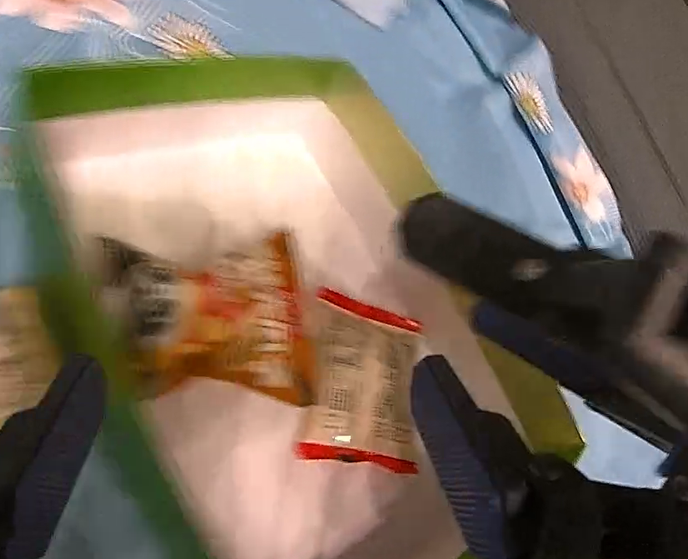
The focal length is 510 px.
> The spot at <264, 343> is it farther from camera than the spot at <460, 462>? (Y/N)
Y
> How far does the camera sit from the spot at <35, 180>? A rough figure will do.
16 centimeters
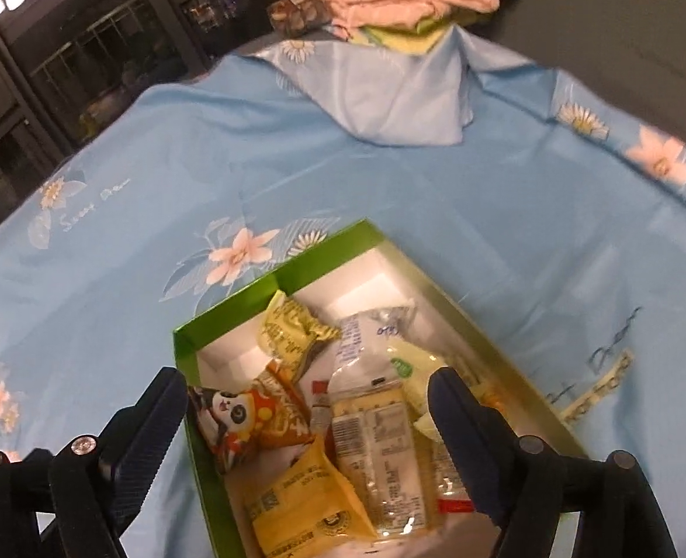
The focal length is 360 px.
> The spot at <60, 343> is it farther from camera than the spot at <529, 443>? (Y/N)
Y
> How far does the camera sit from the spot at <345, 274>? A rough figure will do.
34 centimeters
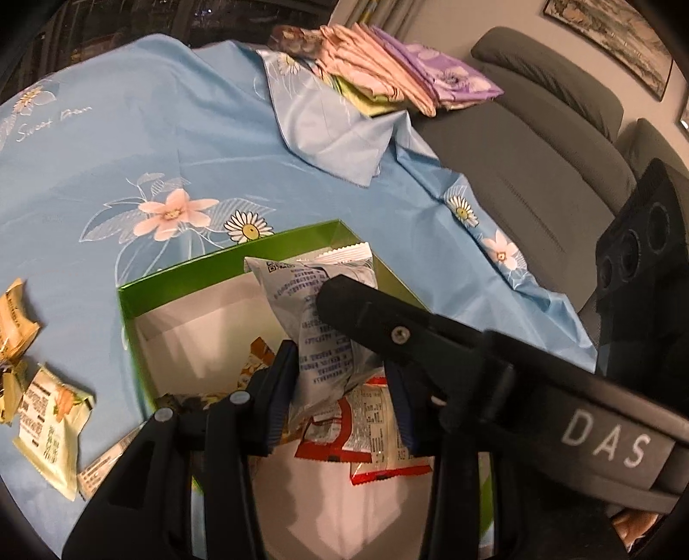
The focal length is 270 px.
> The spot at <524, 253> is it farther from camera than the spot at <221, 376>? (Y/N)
Y
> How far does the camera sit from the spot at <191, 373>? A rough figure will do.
17 centimeters
